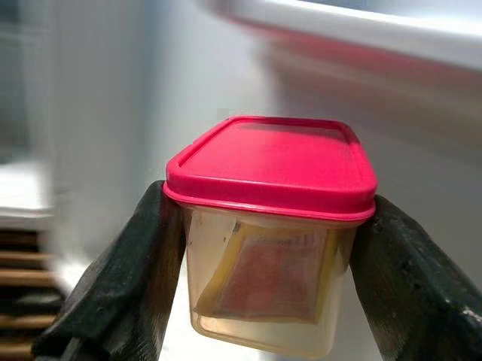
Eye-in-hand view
The estimated width of the small tub is 2 inches.
The length of the small tub is about 4 inches.
The estimated depth of the small tub from the camera is 3 inches.
